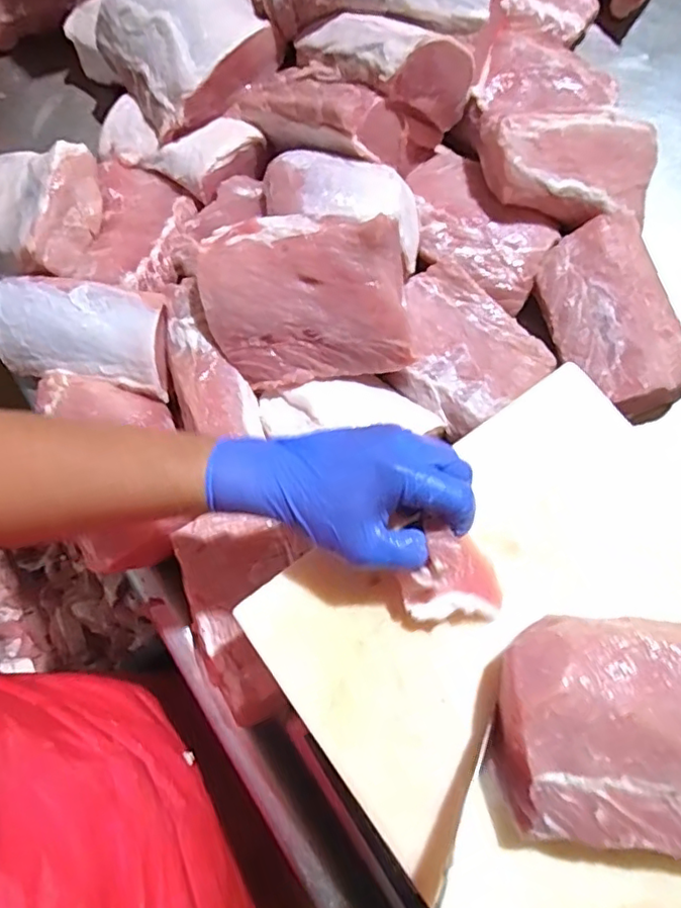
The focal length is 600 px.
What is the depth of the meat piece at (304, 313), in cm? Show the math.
Edge pixels: (198, 297), (404, 297)
Physical size ≈ 16.9 cm
Apparent size = 404 - 198 = 206 px
Depth = focal length × physical size / apparent size = 600 × 16.9 / 206 = 49.2 cm
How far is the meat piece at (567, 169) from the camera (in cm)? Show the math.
Edge pixels: (479, 160), (657, 159)
Physical size ≈ 16.4 cm
Apparent size = √((657 - 479)² + (160 - 159)²) = 178 px
Depth = focal length × physical size / apparent size = 600 × 16.4 / 178 = 55.3 cm
